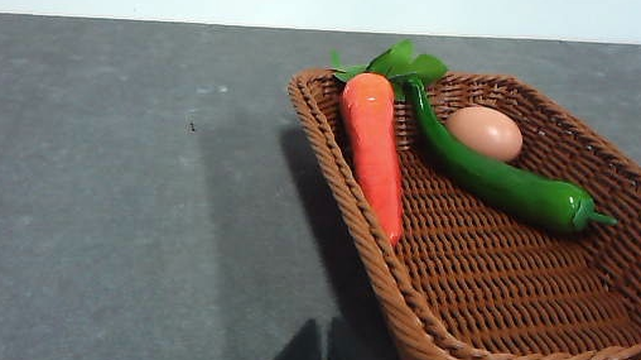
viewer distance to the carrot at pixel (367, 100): 39.3 cm
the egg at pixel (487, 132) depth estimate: 41.6 cm
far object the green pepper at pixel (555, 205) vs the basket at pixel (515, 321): the green pepper
